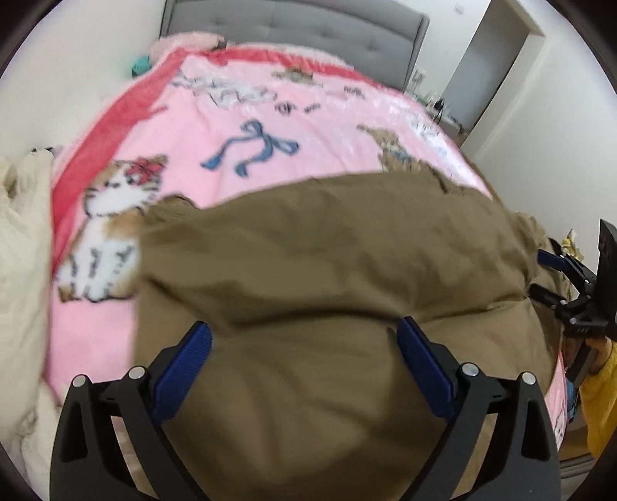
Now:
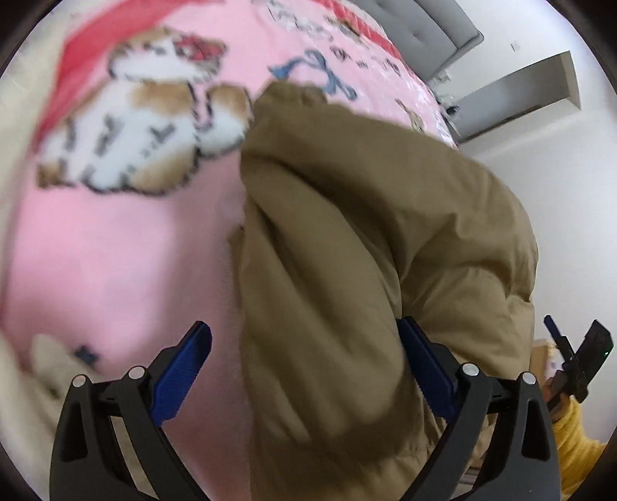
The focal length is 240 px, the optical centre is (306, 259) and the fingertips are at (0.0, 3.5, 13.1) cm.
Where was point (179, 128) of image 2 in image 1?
[134, 247]
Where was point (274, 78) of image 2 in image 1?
[206, 172]
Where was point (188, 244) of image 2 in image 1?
[148, 327]
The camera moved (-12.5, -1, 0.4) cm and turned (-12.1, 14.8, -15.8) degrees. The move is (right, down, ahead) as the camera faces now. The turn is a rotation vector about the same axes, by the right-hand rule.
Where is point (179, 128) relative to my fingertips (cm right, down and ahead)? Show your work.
Same point in image 1: (134, 247)
Lens distortion: too large to triangulate
Depth ≈ 14.6 cm
Right of the camera ≈ -9.9 cm
Down from the camera ≈ -10.3 cm
Offset = (right, down, depth) - fingertips = (-9.9, -10.3, 14.6) - (0.0, 3.5, 13.1) = (-9.9, -13.8, 1.5) cm
Would the fingertips close on that exact spot? no
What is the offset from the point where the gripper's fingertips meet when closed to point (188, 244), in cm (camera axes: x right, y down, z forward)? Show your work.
Same point in image 1: (148, 327)
Lens distortion: too large to triangulate
Depth ≈ 14.0 cm
Right of the camera ≈ -7.6 cm
Down from the camera ≈ -1.0 cm
Offset = (right, down, depth) - fingertips = (-7.6, -1.0, 14.0) - (0.0, 3.5, 13.1) = (-7.6, -4.5, 0.9) cm
Would the fingertips close on that exact spot? no
